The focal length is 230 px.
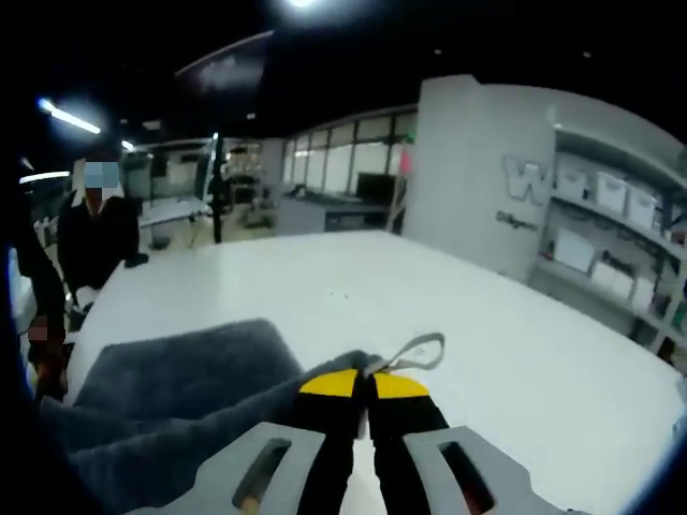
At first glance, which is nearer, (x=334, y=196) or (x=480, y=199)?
(x=480, y=199)

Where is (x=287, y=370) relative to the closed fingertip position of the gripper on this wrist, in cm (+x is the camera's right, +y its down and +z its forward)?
(-10.1, 7.5, 12.9)

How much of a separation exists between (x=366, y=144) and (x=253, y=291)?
162.70 inches

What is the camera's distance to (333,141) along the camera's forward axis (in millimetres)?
4483

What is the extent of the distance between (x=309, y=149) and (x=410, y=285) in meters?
5.68

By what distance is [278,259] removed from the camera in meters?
0.64

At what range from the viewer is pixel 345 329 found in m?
0.37

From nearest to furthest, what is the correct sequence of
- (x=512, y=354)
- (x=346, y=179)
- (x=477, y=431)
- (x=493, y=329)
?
1. (x=477, y=431)
2. (x=512, y=354)
3. (x=493, y=329)
4. (x=346, y=179)

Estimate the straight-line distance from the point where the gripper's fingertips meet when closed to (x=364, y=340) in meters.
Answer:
0.23

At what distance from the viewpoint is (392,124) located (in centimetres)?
330.3

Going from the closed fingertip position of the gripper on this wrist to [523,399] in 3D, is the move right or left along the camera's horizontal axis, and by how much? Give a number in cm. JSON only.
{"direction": "right", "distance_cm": 22.6}

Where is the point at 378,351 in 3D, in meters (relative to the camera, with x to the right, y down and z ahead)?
(0.030, 0.126, 0.325)

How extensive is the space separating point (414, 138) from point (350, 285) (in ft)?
9.30

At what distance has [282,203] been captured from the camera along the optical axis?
111.10 inches

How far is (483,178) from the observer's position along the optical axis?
6.663 feet

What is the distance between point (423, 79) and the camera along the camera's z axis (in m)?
2.23

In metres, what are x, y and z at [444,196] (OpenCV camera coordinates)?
(1.009, -0.822, 2.424)

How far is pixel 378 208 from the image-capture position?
2689 mm

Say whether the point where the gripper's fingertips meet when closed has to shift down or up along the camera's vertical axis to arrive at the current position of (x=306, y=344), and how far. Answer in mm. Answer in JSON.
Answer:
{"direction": "down", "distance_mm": 60}

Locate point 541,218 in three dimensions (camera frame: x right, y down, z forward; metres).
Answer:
(1.779, -0.478, 1.642)

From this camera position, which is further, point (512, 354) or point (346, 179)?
point (346, 179)

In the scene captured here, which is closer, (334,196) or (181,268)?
(181,268)

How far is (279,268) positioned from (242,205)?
479.6 centimetres

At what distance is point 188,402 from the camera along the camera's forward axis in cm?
16.8

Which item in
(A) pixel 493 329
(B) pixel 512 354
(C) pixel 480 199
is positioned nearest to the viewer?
(B) pixel 512 354

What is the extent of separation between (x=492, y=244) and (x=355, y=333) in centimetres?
226.6

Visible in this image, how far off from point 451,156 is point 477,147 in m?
0.34
